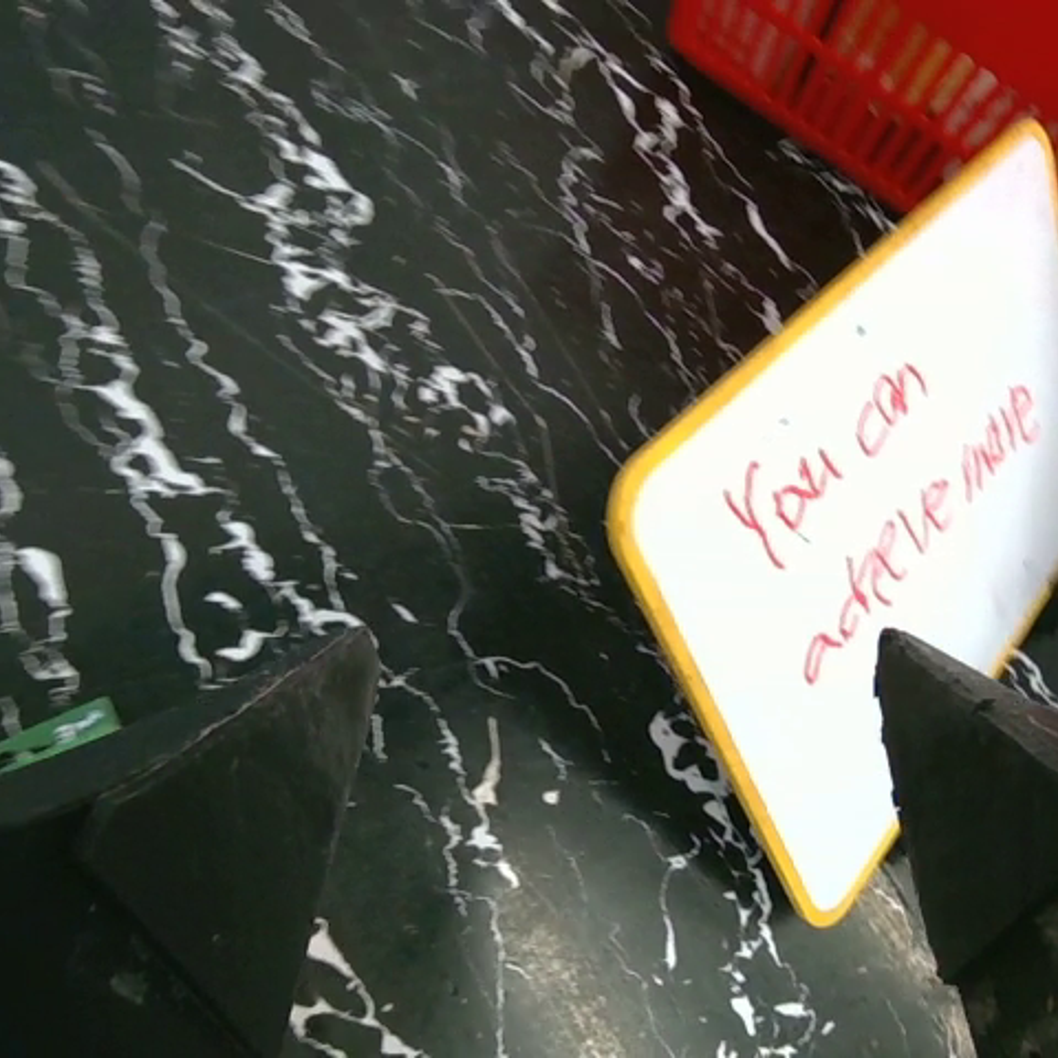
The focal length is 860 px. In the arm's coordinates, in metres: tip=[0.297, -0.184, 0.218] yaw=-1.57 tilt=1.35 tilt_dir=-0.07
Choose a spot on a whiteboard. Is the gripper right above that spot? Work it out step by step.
Whiteboard: pixel (893, 468)
Where the gripper would land: (463, 824)
Error right in the picture ≈ 0.136 m
Error up in the picture ≈ 0.119 m
Picture right, in the arm's axes = (cos(yaw), sin(yaw)) = (cos(-1.57), sin(-1.57)) = (0.001, -1.000)
Picture up, in the arm's axes = (-sin(yaw), cos(yaw)) = (1.000, 0.001)
Move = error right · picture right + error up · picture up = 0.136 · (0.001, -1.000) + 0.119 · (1.000, 0.001) = (0.119, -0.136) m
New position = tip + move = (0.297, -0.184) + (0.119, -0.136) = (0.416, -0.320) m
Distance to move = √(0.119² + (-0.136)²) = 0.181 m
Lined up (within 0.02 m)? 0.181 ≥ 0.02, so no
